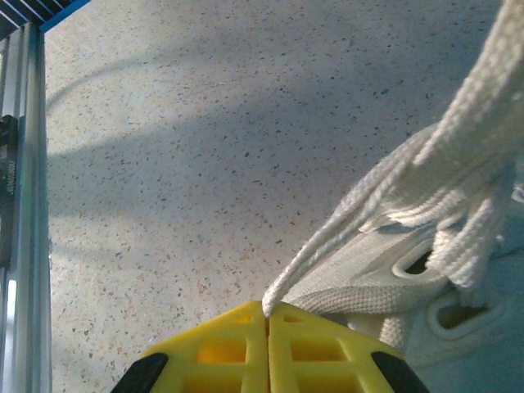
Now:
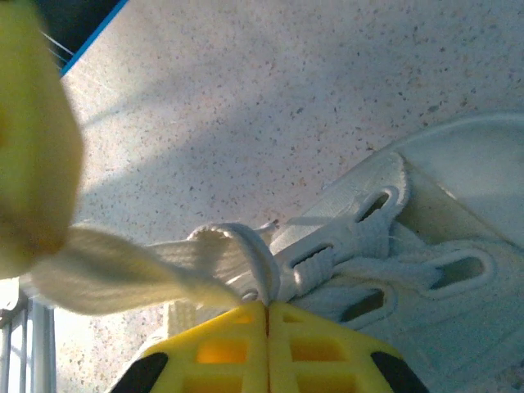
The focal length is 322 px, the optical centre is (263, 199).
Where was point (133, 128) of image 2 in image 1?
[167, 83]
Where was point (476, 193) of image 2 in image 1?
out of view
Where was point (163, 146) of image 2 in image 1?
[208, 106]
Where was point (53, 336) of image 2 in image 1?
[48, 301]
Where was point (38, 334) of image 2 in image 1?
[24, 297]
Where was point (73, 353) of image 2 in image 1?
[77, 321]
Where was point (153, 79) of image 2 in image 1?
[195, 35]
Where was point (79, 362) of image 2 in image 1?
[85, 332]
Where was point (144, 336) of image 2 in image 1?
[181, 308]
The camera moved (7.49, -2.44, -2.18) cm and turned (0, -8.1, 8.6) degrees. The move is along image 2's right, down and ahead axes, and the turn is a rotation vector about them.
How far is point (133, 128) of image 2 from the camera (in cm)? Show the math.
Match in image 1: (167, 83)
Lens distortion: small
Without the rotation = (167, 83) rotated by (0, 8.1, -8.6) degrees = (199, 99)
Parallax in x = 199 − 133 = 66 px
Pixels from centre = 199 − 263 = -64 px
Depth = (focal length × move right − pixels from centre × move ahead) / parallax = (322 × 7.49 − (-64) × (-2.18)) / 66 = (2411.78 − 139.52) / 66 = 2272.26 / 66 = 34.4 cm
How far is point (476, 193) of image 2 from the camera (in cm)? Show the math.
Match in image 1: out of view, so can't triangulate
Depth ≈ 10.7 cm
